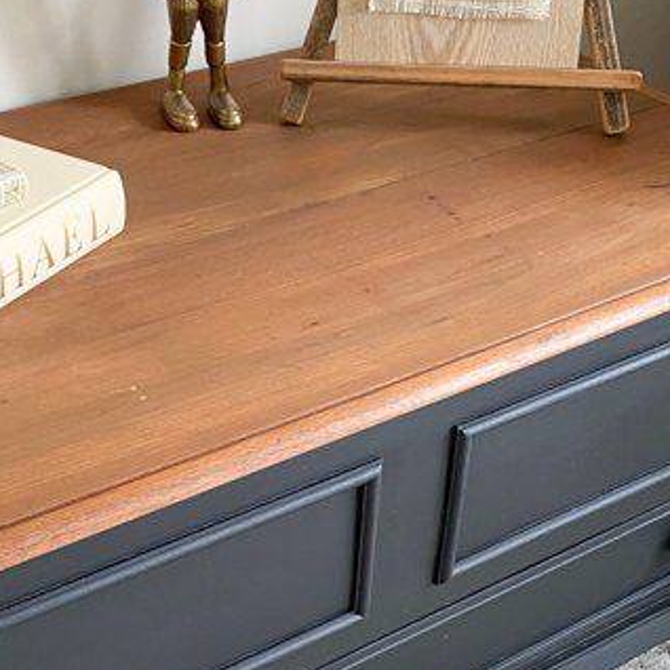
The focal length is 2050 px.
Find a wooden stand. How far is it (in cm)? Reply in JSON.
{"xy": [470, 76], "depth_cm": 142.9}
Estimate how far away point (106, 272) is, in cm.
127.9
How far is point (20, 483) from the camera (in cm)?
111.5
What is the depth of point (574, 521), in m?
1.385
